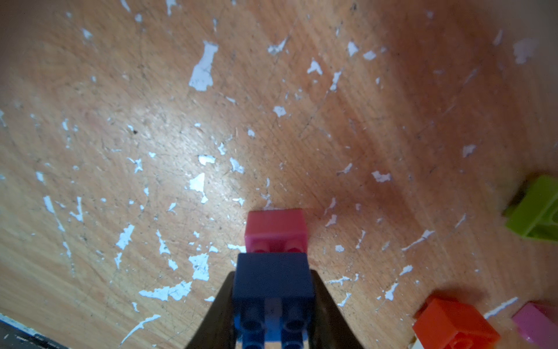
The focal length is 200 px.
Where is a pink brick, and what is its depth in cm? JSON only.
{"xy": [276, 228], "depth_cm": 10.1}
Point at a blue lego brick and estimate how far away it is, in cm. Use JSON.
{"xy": [273, 279], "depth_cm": 7.9}
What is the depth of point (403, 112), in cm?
9.5
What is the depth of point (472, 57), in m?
0.09
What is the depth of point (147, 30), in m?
0.08
